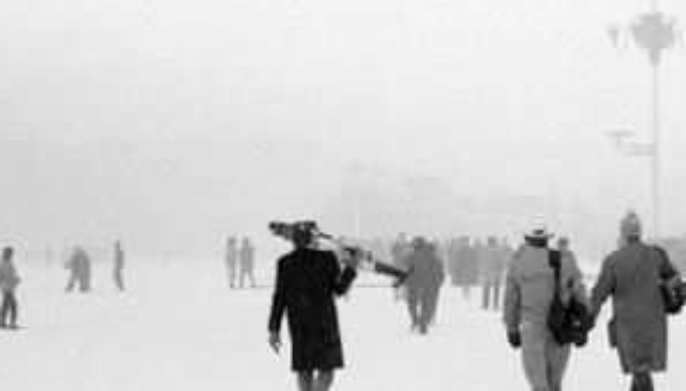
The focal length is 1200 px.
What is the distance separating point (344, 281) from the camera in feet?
9.02

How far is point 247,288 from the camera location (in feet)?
16.3

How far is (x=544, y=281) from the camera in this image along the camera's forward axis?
9.41m

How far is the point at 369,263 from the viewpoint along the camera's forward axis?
2.38 metres

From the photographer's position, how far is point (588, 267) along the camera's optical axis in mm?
16077

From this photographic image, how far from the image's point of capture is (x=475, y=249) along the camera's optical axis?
8.10 meters

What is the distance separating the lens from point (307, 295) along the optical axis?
13.8 feet

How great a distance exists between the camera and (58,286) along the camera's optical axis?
4709 cm

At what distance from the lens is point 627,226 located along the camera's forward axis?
1065 cm

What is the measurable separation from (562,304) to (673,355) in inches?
540

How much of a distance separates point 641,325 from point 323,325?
640 cm

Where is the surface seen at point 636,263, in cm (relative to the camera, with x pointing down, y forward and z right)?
(65, 1126, 280)

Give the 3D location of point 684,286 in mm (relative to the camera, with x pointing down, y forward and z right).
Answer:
(698, 9041, 2625)

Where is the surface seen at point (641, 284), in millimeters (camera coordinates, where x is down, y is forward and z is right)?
(841, 11194, 2828)
